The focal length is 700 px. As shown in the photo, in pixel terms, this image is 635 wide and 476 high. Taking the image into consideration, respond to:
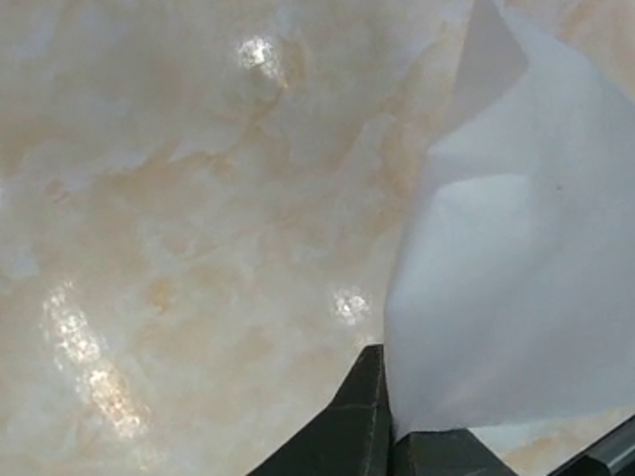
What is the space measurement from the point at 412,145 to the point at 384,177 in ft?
0.07

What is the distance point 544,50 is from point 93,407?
0.24m

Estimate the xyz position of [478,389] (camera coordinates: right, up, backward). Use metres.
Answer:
(0.026, -0.024, -0.107)

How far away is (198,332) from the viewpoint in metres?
0.31

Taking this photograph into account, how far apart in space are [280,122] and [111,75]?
0.07 m

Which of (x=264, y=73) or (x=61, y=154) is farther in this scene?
(x=264, y=73)

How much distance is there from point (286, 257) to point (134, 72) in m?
0.10

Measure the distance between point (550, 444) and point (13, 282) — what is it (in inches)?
11.96

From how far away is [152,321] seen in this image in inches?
11.88

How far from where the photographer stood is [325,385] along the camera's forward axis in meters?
0.34

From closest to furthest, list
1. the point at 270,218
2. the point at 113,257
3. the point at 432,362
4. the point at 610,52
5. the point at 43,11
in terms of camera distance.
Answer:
the point at 432,362 < the point at 43,11 < the point at 113,257 < the point at 270,218 < the point at 610,52

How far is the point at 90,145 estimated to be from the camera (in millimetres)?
281

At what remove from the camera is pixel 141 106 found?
285 millimetres

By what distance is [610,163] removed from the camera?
0.429 feet

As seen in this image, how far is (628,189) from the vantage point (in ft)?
0.42

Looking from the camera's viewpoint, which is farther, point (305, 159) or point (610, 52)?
point (610, 52)

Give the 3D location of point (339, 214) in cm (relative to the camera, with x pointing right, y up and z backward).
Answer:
(1.1, 1.0, -32.5)

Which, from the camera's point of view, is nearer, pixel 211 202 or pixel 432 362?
pixel 432 362

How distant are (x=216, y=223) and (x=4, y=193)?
8.1 cm

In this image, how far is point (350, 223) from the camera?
327 millimetres

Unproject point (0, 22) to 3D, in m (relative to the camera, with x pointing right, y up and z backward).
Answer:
(-0.112, 0.076, -0.263)

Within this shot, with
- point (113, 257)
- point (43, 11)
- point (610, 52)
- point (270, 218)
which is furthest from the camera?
point (610, 52)

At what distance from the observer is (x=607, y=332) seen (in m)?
0.11
